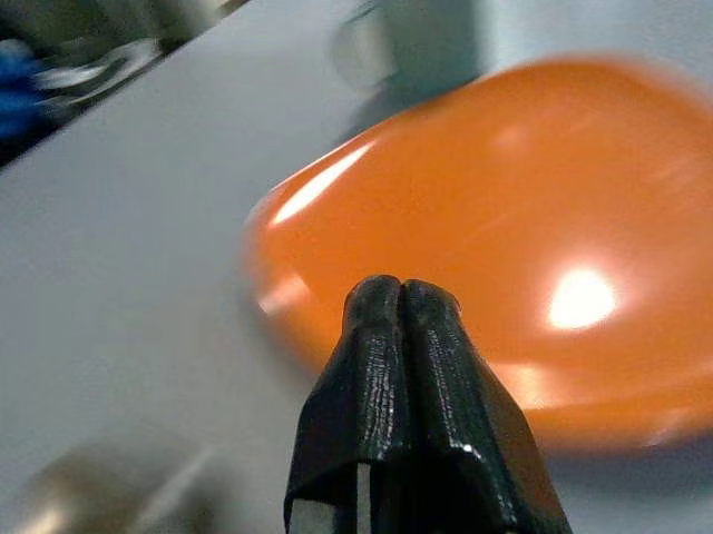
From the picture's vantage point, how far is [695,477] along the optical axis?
128 mm

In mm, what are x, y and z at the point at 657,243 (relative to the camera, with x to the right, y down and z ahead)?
(120, -9, 184)

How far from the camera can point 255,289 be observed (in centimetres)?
23.4

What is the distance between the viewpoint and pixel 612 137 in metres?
0.23

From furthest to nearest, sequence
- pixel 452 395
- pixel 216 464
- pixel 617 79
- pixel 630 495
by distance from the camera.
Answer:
pixel 617 79 > pixel 216 464 > pixel 630 495 > pixel 452 395

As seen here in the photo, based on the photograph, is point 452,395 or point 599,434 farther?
point 599,434

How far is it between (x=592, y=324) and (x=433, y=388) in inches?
5.05

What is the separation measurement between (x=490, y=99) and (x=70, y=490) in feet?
0.96

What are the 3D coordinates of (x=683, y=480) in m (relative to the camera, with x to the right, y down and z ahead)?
(0.091, 0.061, 0.128)

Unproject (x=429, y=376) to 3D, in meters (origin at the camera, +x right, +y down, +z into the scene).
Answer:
(0.010, 0.016, 0.066)

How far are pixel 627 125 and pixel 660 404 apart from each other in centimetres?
15.4

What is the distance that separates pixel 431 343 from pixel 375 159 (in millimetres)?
220

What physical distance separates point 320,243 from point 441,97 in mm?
138

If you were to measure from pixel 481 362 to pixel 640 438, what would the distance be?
0.10 m

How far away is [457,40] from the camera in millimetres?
301

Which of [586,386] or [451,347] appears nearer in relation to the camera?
[451,347]

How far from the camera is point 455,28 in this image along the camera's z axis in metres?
0.29

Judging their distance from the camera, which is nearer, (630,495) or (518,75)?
(630,495)

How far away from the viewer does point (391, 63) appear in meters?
0.30

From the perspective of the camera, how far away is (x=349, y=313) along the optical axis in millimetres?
89

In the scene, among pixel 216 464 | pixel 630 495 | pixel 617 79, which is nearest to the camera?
pixel 630 495

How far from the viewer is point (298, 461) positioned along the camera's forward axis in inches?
2.50

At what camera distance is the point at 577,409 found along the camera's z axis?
5.75 inches
